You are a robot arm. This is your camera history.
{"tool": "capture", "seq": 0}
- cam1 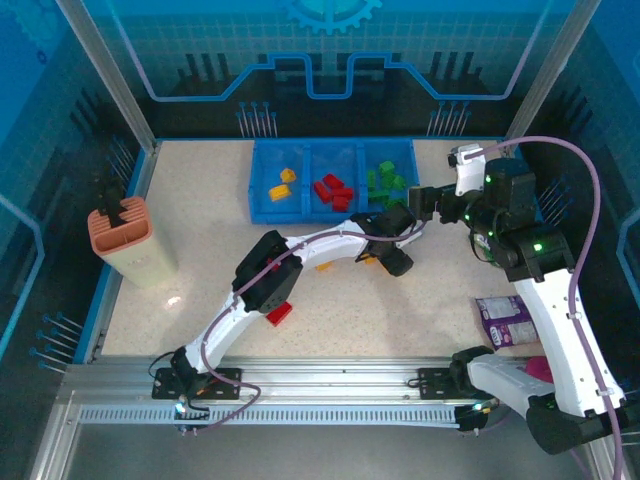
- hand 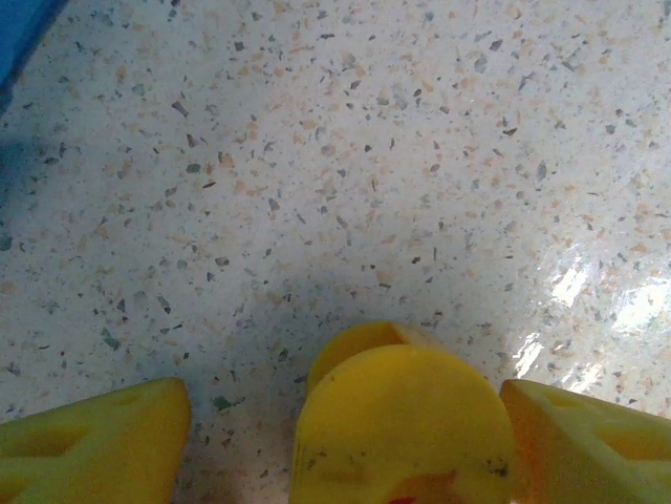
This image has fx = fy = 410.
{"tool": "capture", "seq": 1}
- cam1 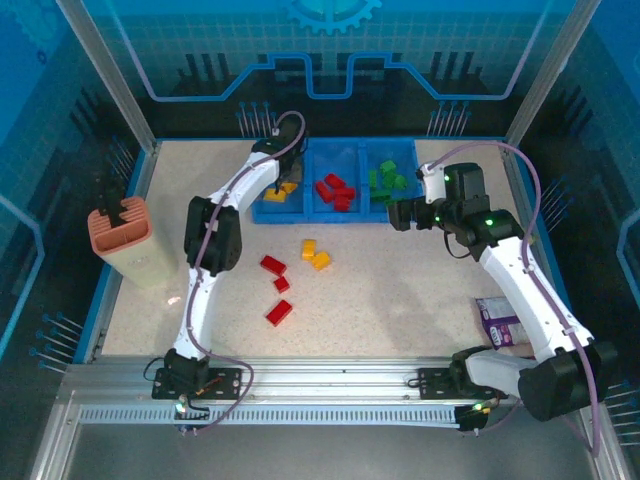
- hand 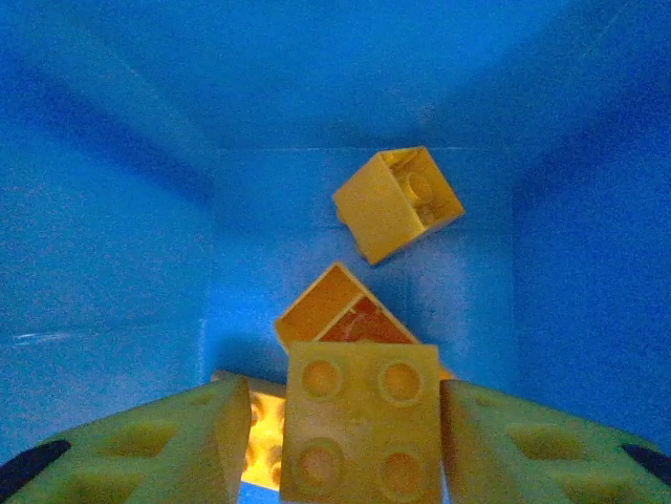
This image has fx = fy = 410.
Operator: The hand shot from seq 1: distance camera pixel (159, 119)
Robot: 132 mm
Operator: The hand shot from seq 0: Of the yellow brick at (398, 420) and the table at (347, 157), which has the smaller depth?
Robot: The yellow brick
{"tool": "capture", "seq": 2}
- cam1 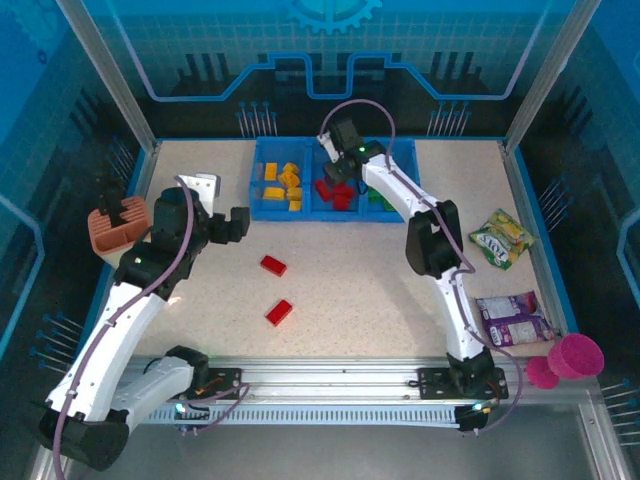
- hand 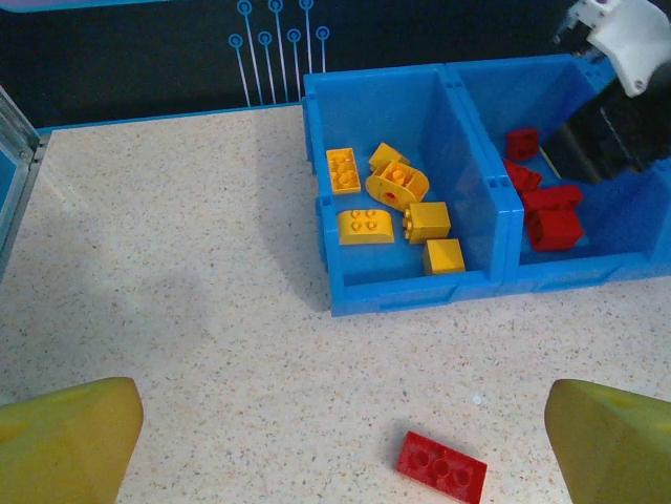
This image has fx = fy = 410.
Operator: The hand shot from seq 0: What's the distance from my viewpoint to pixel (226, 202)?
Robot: 102 mm
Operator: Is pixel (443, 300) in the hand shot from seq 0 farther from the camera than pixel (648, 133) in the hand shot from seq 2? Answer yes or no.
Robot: No
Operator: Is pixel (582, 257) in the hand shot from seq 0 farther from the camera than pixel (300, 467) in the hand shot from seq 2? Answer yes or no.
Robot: No
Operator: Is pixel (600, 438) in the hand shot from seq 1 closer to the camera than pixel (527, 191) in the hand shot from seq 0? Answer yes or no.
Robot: Yes
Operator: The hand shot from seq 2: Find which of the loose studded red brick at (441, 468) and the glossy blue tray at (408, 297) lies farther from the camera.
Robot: The glossy blue tray
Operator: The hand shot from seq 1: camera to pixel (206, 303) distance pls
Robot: 170 mm
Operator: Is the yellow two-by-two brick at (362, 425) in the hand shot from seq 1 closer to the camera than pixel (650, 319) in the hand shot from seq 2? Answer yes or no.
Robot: Yes
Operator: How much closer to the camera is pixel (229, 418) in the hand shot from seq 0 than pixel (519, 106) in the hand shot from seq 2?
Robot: 370 mm
